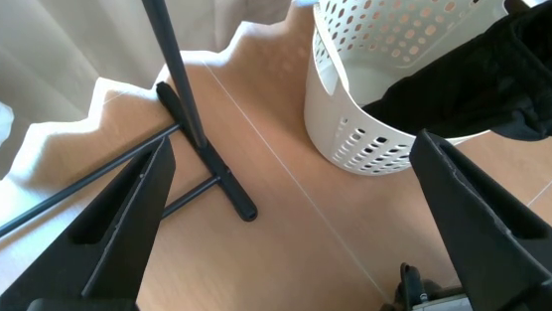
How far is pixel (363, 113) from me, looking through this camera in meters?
0.469 m
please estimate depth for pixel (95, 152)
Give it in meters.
0.745 m
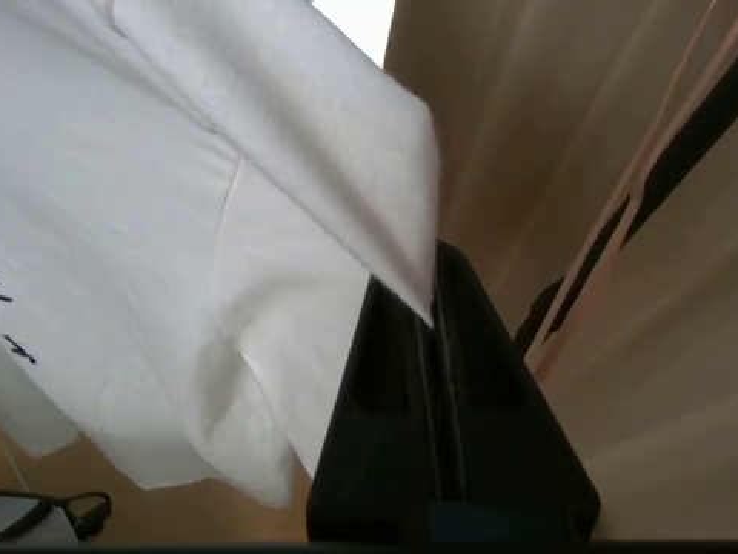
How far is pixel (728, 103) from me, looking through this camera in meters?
0.258 m
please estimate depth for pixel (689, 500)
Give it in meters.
0.718 m
